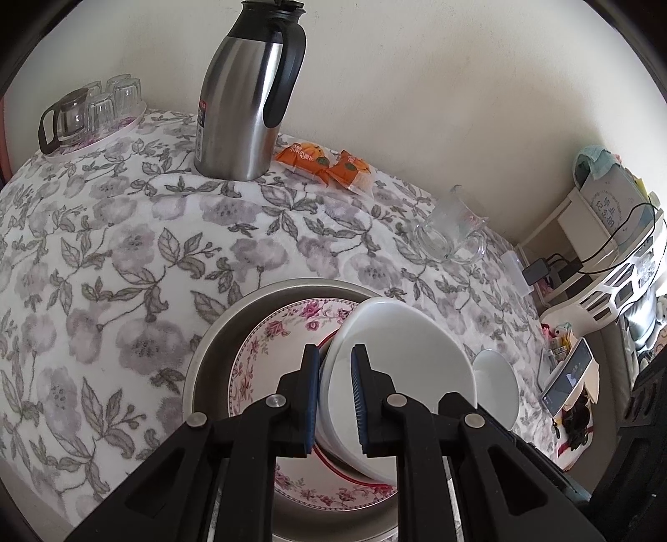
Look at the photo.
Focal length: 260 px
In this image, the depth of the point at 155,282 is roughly 22.3 cm.
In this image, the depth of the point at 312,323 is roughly 22.9 cm.
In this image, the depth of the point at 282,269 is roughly 29.1 cm.
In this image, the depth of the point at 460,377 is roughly 15.3 cm.
